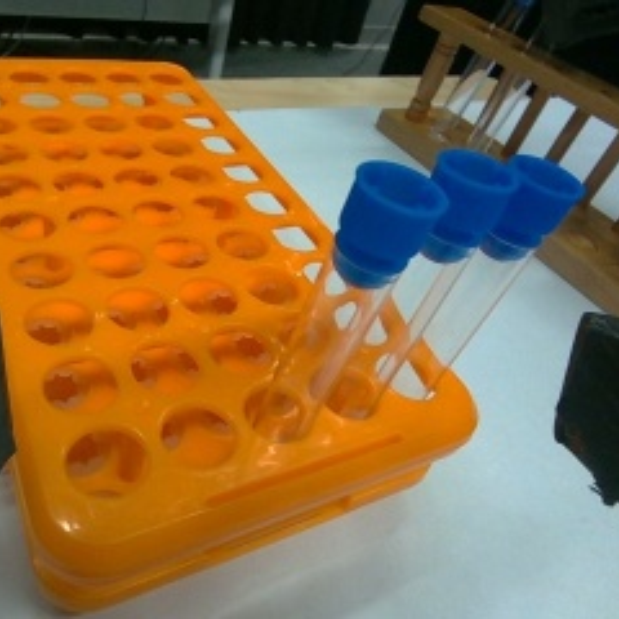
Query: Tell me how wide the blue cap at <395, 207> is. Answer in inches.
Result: 0.6 inches
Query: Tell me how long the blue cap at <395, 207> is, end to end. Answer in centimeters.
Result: 2.2 centimeters
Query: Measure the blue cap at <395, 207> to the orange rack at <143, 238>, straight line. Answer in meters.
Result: 0.110 meters
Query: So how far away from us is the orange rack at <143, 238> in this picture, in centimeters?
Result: 18.6 centimeters
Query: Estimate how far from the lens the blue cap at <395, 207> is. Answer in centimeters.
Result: 9.1 centimeters
